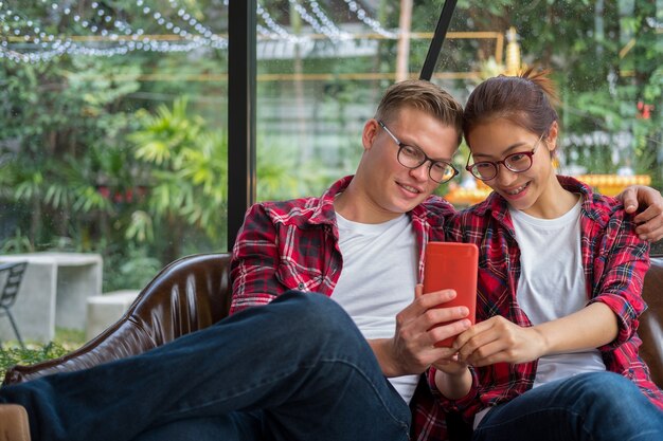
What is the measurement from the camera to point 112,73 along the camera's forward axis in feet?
12.9

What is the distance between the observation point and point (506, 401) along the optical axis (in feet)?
6.28

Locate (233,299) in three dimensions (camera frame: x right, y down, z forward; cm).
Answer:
(-23, 19, 206)

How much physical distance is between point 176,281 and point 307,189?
1807 mm

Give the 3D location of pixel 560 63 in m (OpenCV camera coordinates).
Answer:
(0.88, -0.60, 3.34)

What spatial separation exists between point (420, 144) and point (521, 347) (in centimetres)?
60

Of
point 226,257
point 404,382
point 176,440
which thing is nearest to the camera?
point 176,440

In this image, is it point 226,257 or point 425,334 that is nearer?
point 425,334

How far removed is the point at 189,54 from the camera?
4.00m

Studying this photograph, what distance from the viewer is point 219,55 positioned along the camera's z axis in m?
3.91

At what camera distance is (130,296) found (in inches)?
151

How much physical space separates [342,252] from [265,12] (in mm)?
1680

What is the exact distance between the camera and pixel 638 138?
11.1 feet

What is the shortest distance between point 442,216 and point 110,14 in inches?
89.6

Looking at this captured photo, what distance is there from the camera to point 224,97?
388 cm

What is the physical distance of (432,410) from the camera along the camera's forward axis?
206cm

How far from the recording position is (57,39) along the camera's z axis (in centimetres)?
378

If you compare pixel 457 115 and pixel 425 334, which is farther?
pixel 457 115

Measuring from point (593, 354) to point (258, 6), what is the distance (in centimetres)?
212

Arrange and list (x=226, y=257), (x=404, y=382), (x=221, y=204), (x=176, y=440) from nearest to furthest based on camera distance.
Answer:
(x=176, y=440) → (x=404, y=382) → (x=226, y=257) → (x=221, y=204)

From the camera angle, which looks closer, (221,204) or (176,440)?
(176,440)

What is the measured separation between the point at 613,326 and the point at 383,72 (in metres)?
2.20

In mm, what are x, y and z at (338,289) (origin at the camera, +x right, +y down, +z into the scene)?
(17, 167, 2109)
